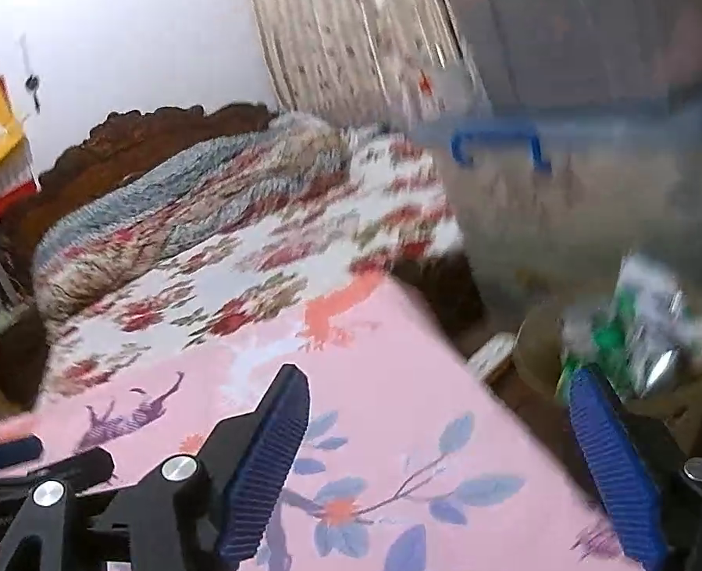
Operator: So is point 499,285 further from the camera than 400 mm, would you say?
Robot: yes
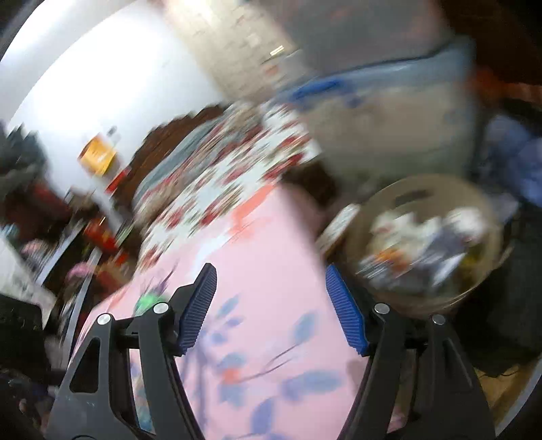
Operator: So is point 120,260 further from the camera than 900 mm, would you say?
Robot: yes
